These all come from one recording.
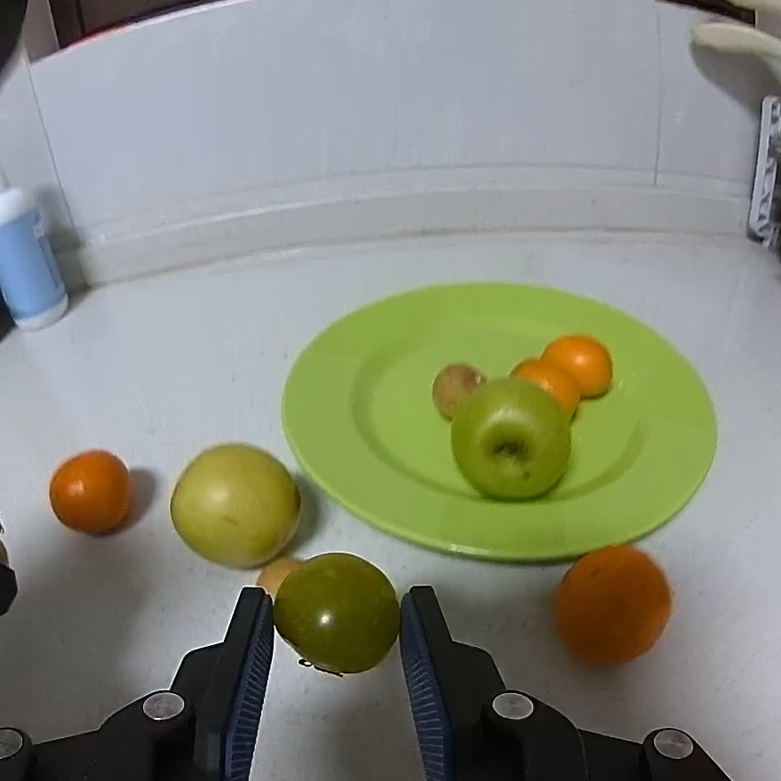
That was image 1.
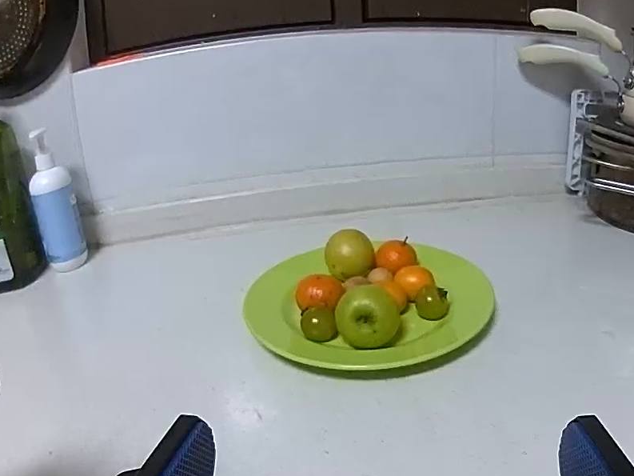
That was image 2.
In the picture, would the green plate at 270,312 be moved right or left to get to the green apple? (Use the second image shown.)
right
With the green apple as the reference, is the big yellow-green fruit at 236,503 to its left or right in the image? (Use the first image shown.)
left
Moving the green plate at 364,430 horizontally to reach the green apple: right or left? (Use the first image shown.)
right
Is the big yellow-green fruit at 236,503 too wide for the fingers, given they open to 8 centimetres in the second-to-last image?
no
